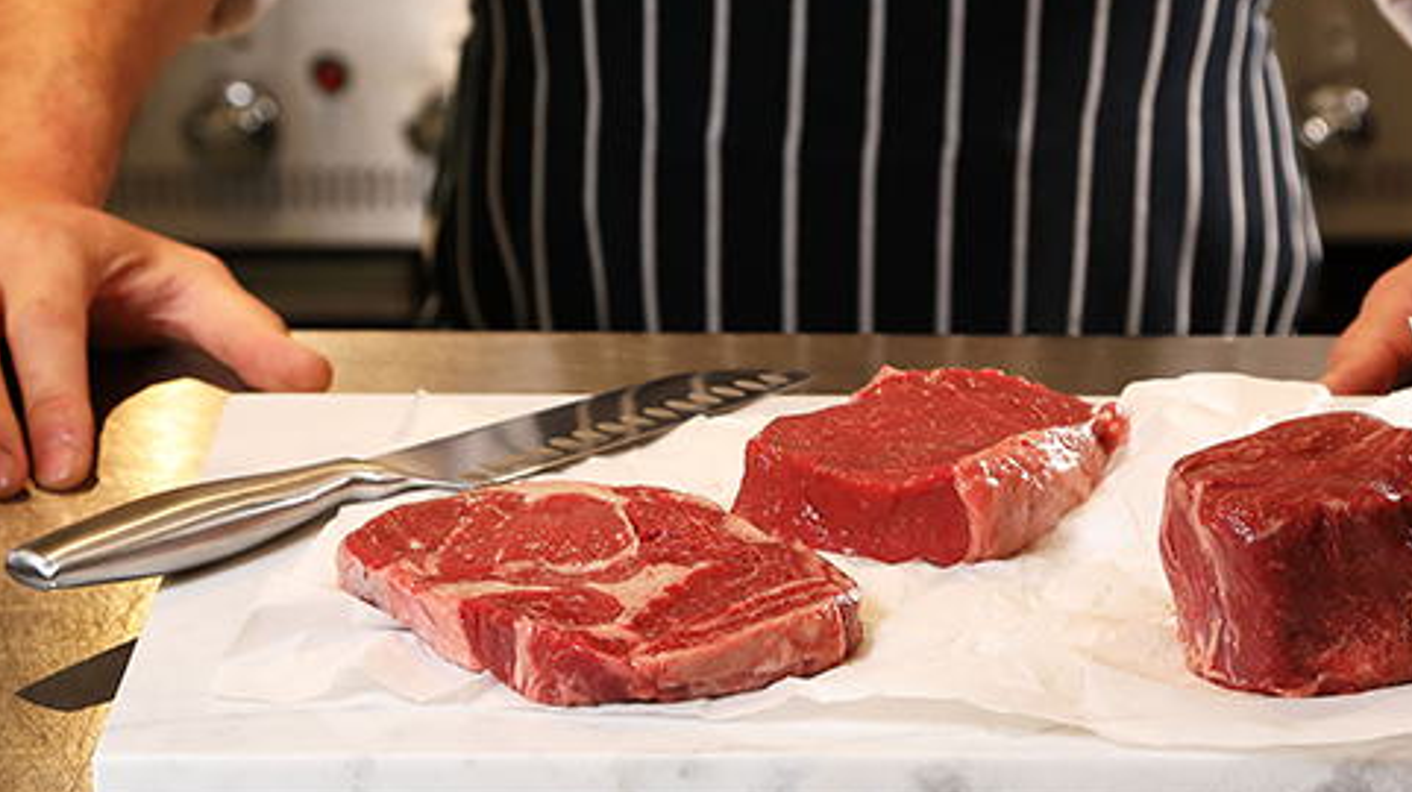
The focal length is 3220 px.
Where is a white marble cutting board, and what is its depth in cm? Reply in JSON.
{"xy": [799, 737], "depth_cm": 78.9}
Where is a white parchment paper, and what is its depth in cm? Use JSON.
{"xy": [1046, 594], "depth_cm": 86.7}
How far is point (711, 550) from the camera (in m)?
0.855
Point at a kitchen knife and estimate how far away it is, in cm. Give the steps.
Pixel: (377, 476)
Opposite edges: (7, 570), (811, 376)
Apparent size = sqrt((811 - 7)**2 + (570 - 376)**2) = 827 px
Actual size ~ 23.3 cm
Distance = focal length * actual size / apparent size = 3220 * 23.3 / 827 = 90.7 cm
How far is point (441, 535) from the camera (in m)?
0.866
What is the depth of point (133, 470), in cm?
99.1
